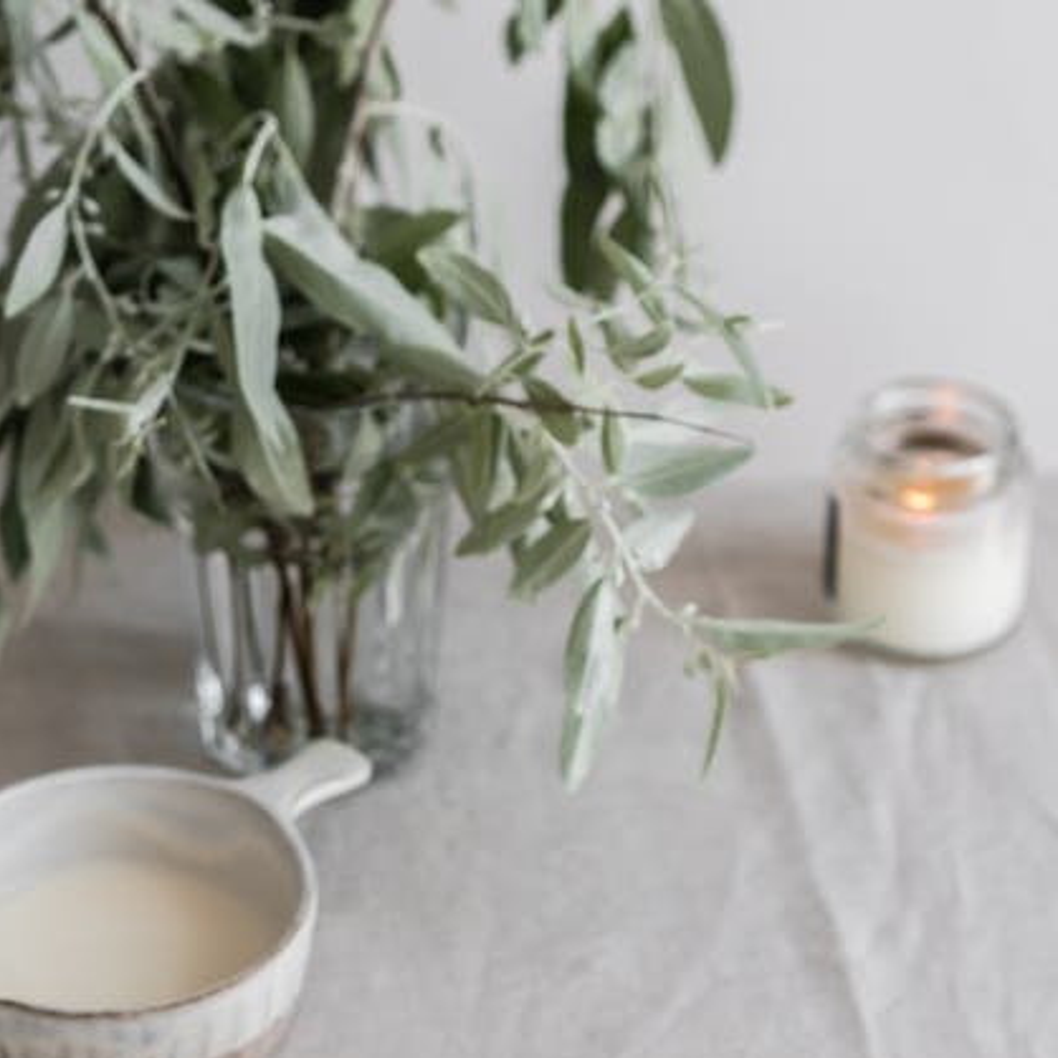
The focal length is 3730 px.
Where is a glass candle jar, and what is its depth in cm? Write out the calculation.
Pixel: (930, 520)
Endpoints: (927, 654), (932, 380)
Size in the image = √((932 − 927)² + (654 − 380)²) = 274 px
Actual size ≈ 8.6 cm
Depth = focal length × actual size ÷ size in the image = 3730 × 8.6 ÷ 274 = 117.1 cm
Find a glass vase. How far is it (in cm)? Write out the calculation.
Pixel: (320, 651)
Endpoints: (198, 707), (441, 596)
Size in the image = √((441 − 198)² + (707 − 596)²) = 267 px
Actual size ≈ 8.0 cm
Depth = focal length × actual size ÷ size in the image = 3730 × 8.0 ÷ 267 = 111.8 cm
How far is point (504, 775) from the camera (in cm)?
112.6
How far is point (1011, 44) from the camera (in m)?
1.331
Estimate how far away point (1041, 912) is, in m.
1.061
